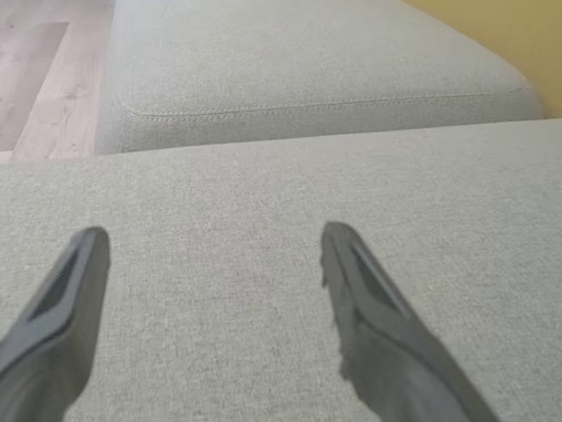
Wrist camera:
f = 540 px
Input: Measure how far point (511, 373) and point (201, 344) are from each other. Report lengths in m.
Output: Around 0.140 meters.
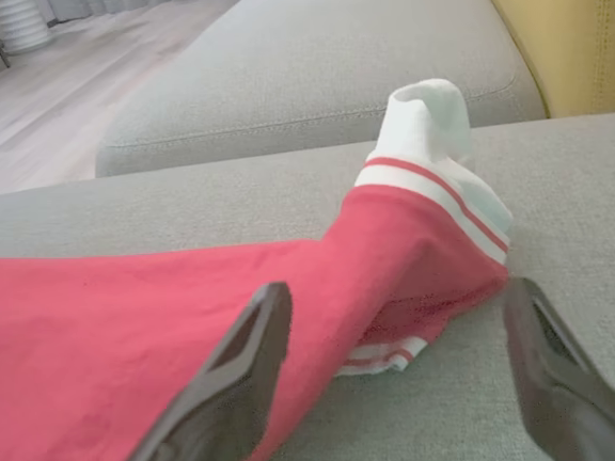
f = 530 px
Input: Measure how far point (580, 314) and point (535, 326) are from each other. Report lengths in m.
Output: Around 0.148 meters.
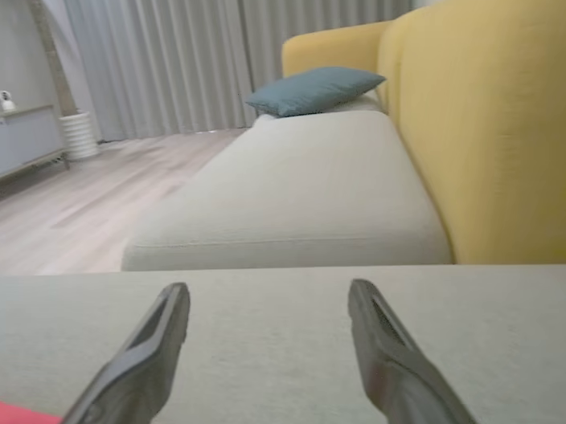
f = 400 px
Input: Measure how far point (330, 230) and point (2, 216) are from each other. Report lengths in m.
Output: Around 2.241 meters.
